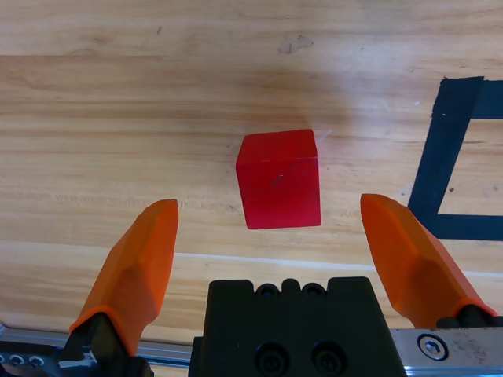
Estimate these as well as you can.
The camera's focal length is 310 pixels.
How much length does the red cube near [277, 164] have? Approximately 2.1 in.
